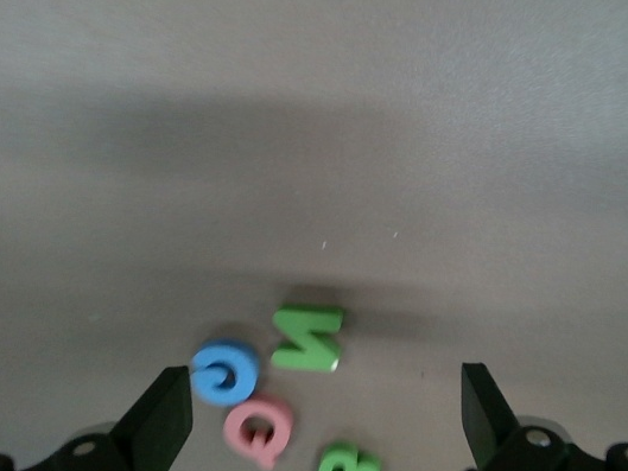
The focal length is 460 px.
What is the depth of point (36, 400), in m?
0.24
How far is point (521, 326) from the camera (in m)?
0.22
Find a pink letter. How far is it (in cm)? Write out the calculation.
Pixel: (260, 446)
Edges: (232, 410), (286, 443)
Apparent size = sqrt((286 - 232)**2 + (443 - 410)**2) = 63 px
Real size ~ 3.1 cm
Depth = focal length * real size / apparent size = 460 * 3.1 / 63 = 22.6 cm
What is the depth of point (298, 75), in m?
0.20
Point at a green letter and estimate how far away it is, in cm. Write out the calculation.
Pixel: (304, 323)
Edges: (304, 369), (309, 305)
Apparent size = sqrt((309 - 304)**2 + (369 - 305)**2) = 64 px
Real size ~ 3.1 cm
Depth = focal length * real size / apparent size = 460 * 3.1 / 64 = 22.3 cm
